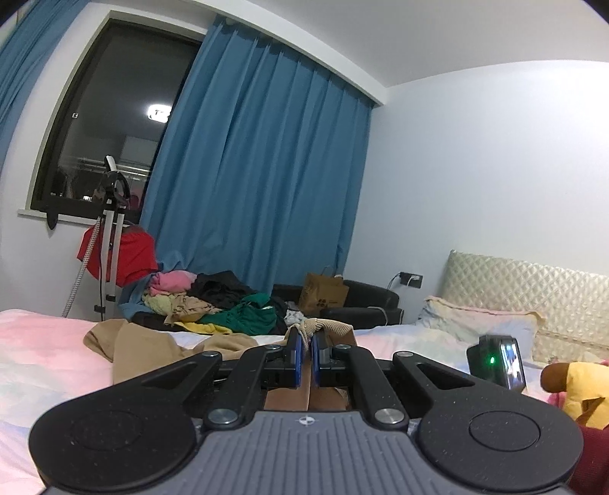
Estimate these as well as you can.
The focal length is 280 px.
The surface at (x=448, y=179) appears at a camera distance of 1.7 metres.
Judging by eye, the surface at (x=325, y=166) is 2.1 metres from the camera.
Of the surface at (x=326, y=240) and the surface at (x=443, y=311), the more remote from the camera is the surface at (x=326, y=240).
The surface at (x=444, y=314) lies at roughly 1.3 metres from the camera.
